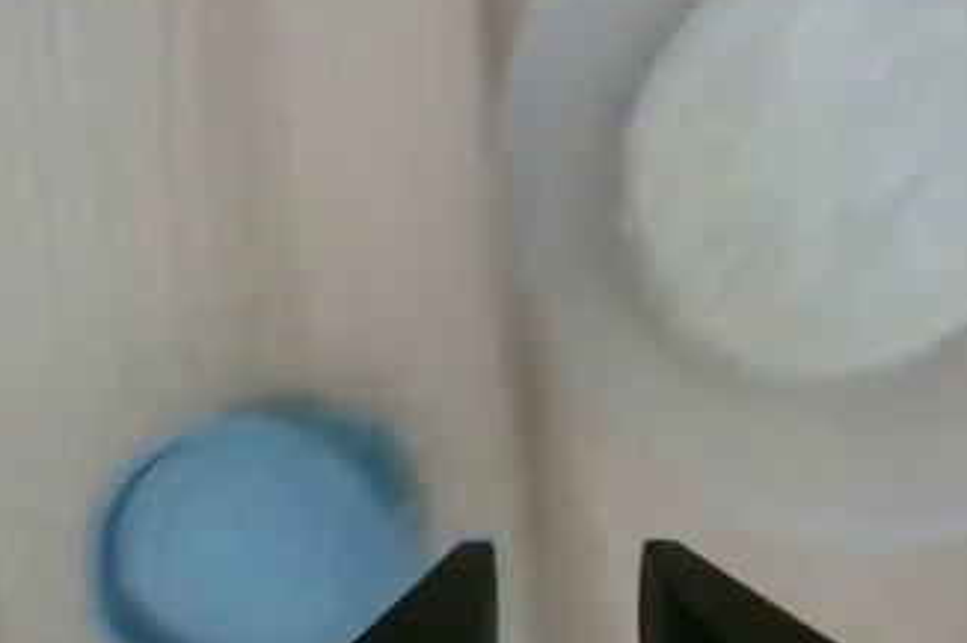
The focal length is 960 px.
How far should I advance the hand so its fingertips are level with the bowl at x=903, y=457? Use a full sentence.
Moving straight along its axis, the tool tip reaches the level of the bowl at x=903, y=457 after 123 millimetres.
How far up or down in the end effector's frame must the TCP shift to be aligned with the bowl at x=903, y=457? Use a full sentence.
In the end effector's frame, the vertical correction needed to align with the bowl at x=903, y=457 is 37 millimetres down.
